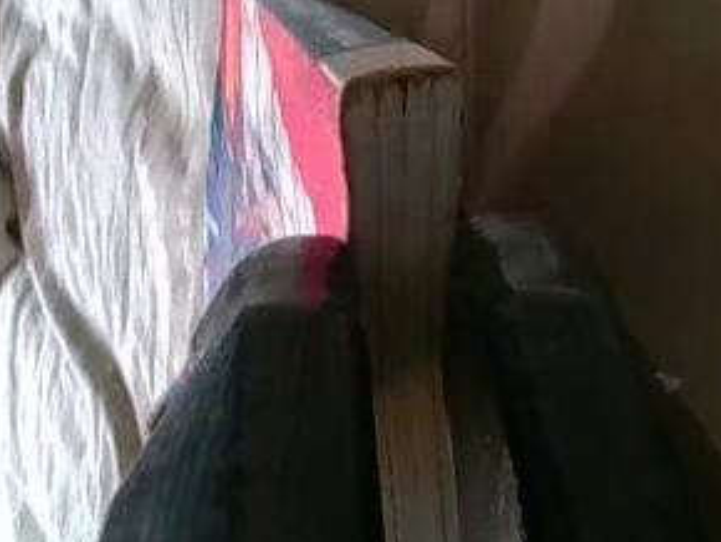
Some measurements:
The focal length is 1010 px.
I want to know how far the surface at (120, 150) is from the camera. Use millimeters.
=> The surface at (120, 150) sits about 377 millimeters away.
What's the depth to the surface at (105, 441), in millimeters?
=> Its depth is about 454 millimeters.
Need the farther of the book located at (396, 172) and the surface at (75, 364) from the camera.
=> The surface at (75, 364).
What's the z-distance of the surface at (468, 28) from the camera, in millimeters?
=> Close to 160 millimeters.
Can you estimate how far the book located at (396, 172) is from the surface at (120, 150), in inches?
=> That's roughly 11.9 inches.
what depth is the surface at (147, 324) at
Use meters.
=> Its depth is about 0.376 meters.
